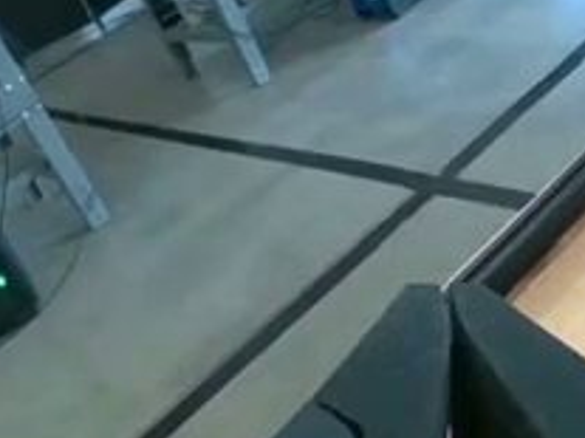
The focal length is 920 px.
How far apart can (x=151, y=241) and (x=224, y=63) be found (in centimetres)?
150.1

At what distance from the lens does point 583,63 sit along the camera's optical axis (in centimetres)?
270.7

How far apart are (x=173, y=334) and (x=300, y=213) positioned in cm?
52.4

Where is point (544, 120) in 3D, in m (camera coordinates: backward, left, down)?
(-2.522, -0.710, -0.279)

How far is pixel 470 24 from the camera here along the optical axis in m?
3.37

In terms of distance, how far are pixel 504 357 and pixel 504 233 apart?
0.47 m

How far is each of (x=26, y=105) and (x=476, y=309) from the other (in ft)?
9.96

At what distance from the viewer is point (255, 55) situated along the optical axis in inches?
145.71

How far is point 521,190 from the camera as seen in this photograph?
2261 mm

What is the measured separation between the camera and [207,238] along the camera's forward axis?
2772 mm

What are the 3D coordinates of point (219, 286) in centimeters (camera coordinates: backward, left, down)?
(-249.7, 19.1, 17.9)

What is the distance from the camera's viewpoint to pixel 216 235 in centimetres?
277.2

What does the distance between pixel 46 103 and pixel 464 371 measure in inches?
193.42

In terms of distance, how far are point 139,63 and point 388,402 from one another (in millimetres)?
4845

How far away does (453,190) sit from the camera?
240.2 cm

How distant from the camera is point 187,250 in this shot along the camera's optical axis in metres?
2.75

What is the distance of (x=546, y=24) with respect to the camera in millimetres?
3068

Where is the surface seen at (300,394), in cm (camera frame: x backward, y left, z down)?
(-196.2, -2.2, 36.8)
